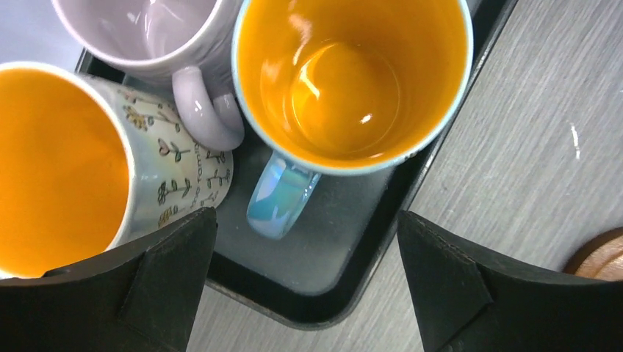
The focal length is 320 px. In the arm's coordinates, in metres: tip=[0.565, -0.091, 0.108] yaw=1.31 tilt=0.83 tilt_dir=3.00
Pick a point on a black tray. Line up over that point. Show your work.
Black tray: at (297, 276)
Where the gripper would land: (323, 196)
Gap right in the image ≈ -0.019 m
Gap up in the image ≈ -0.061 m
Image right, in the arm's axes = (cos(yaw), sin(yaw)) = (cos(1.31), sin(1.31)) = (0.258, 0.966)
Image up, in the arm's axes = (-sin(yaw), cos(yaw)) = (-0.966, 0.258)
Move = gap right * image right + gap up * image up = -0.019 * (0.258, 0.966) + (-0.061) * (-0.966, 0.258) = (0.054, -0.034) m
Target = tip + move = (0.565, -0.091) + (0.054, -0.034) = (0.619, -0.125) m
Distance to move = sqrt(0.054^2 + (-0.034)^2) = 0.064 m
Lined up already (within 0.02 m)? 0.064 >= 0.02, so no
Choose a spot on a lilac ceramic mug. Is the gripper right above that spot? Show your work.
Lilac ceramic mug: at (161, 39)
Where the gripper would land: (323, 196)
Gap right in the image ≈ -0.114 m
Gap up in the image ≈ 0.113 m
Image right, in the arm's axes = (cos(yaw), sin(yaw)) = (cos(1.31), sin(1.31)) = (0.258, 0.966)
Image up, in the arm's axes = (-sin(yaw), cos(yaw)) = (-0.966, 0.258)
Move = gap right * image right + gap up * image up = -0.114 * (0.258, 0.966) + 0.113 * (-0.966, 0.258) = (-0.139, -0.081) m
Target = tip + move = (0.565, -0.091) + (-0.139, -0.081) = (0.426, -0.172) m
Distance to move = sqrt((-0.139)^2 + (-0.081)^2) = 0.161 m
Lined up (within 0.02 m)? 0.161 >= 0.02, so no
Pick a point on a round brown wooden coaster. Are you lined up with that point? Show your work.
Round brown wooden coaster: at (596, 263)
Where the gripper would land: (323, 196)
Gap right in the image ≈ 0.182 m
Gap up in the image ≈ -0.042 m
Image right, in the arm's axes = (cos(yaw), sin(yaw)) = (cos(1.31), sin(1.31)) = (0.258, 0.966)
Image up, in the arm's axes = (-sin(yaw), cos(yaw)) = (-0.966, 0.258)
Move = gap right * image right + gap up * image up = 0.182 * (0.258, 0.966) + (-0.042) * (-0.966, 0.258) = (0.088, 0.165) m
Target = tip + move = (0.565, -0.091) + (0.088, 0.165) = (0.653, 0.074) m
Distance to move = sqrt(0.088^2 + 0.165^2) = 0.187 m
Lined up (within 0.02 m)? 0.187 >= 0.02, so no
